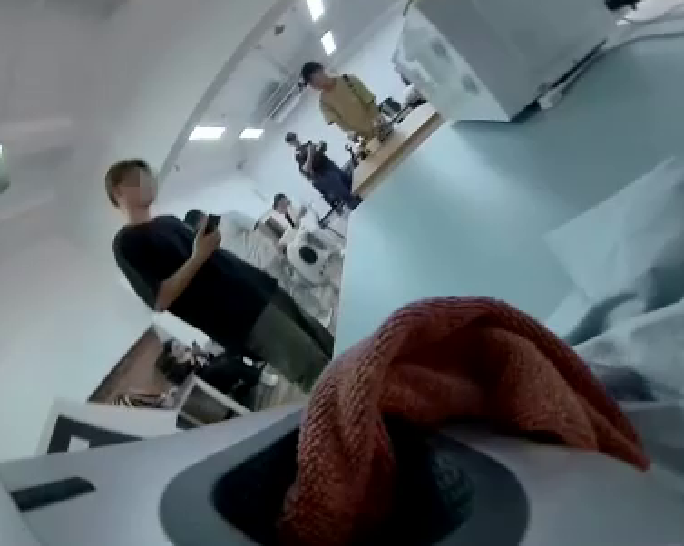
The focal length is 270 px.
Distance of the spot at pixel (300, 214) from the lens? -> 4.34 meters
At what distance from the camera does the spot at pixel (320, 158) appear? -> 4.15 meters
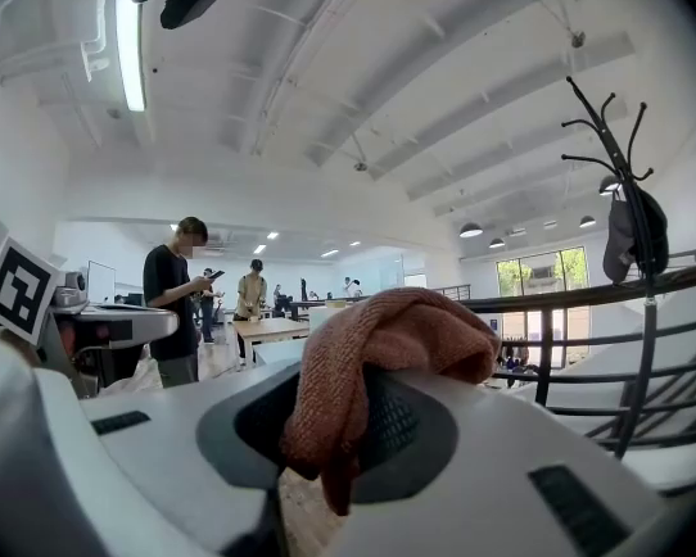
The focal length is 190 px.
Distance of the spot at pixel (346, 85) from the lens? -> 1.88 meters
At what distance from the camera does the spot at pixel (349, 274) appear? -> 6.52 meters
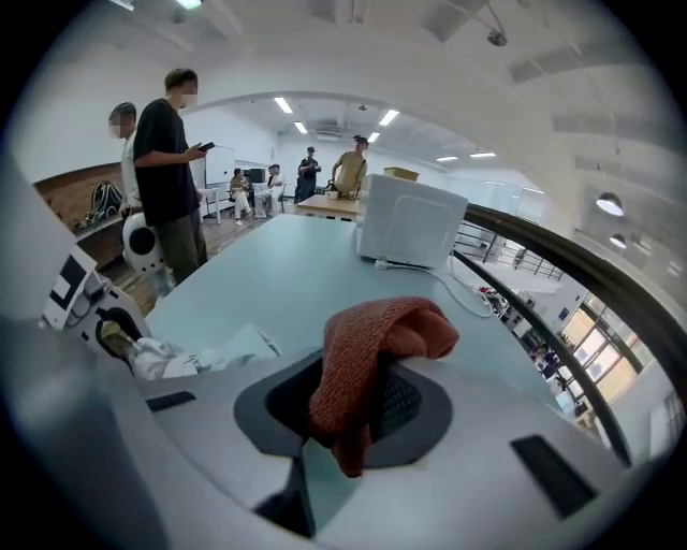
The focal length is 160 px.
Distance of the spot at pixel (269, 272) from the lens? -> 0.38 meters
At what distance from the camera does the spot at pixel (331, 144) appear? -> 4.84 meters
